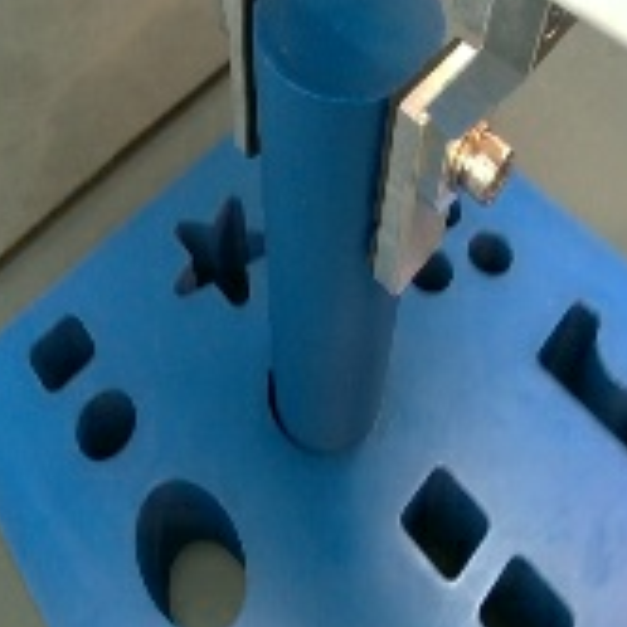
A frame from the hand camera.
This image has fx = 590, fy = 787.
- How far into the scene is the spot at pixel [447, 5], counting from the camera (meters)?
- It's 0.398 m away.
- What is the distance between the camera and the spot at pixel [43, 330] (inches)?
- 9.3 in.
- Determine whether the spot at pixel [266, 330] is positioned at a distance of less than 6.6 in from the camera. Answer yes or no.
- no
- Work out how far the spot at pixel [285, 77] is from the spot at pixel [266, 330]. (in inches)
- That's roughly 4.8 in.
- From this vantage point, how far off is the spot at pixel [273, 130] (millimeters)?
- 128 mm from the camera.
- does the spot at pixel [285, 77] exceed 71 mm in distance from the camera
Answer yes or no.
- yes
